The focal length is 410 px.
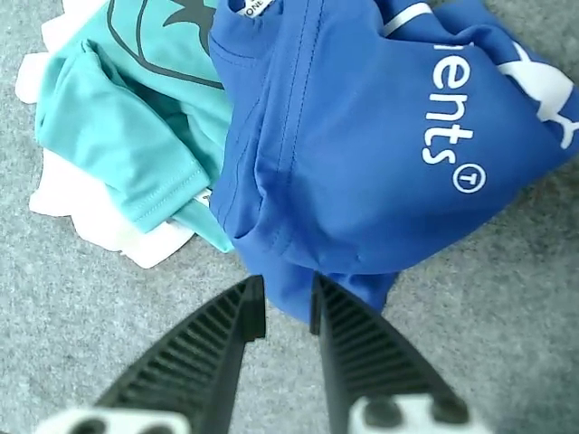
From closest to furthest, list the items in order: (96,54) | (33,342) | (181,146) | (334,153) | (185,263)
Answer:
(334,153)
(96,54)
(181,146)
(185,263)
(33,342)

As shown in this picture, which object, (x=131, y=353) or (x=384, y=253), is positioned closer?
(x=384, y=253)

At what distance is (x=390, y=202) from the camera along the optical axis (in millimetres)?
181

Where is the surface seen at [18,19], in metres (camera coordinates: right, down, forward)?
(-0.228, -0.168, 0.344)

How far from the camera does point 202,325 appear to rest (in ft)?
0.340

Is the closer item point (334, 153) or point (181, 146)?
point (334, 153)

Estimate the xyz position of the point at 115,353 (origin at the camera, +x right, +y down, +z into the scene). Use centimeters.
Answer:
(-12.6, 9.9, 29.8)

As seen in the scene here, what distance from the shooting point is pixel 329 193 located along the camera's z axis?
18.9cm

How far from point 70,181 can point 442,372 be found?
25.8 centimetres

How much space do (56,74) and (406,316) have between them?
0.243 m

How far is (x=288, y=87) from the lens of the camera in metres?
0.190

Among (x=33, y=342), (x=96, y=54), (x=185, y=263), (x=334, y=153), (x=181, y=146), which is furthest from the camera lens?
(x=33, y=342)

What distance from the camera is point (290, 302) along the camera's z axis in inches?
8.63

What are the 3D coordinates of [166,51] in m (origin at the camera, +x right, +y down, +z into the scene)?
(-0.069, -0.095, 0.234)

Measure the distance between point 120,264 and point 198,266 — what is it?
65 mm

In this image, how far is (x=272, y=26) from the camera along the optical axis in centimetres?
20.1

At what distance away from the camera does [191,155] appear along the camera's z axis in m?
0.249

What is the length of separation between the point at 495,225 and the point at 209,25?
19.4cm

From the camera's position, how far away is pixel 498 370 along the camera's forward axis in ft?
0.687

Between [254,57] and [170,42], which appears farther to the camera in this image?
[170,42]

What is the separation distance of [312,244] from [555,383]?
0.139 meters

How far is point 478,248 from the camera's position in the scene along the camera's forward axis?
0.217 meters

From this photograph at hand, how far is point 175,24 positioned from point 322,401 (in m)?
0.240
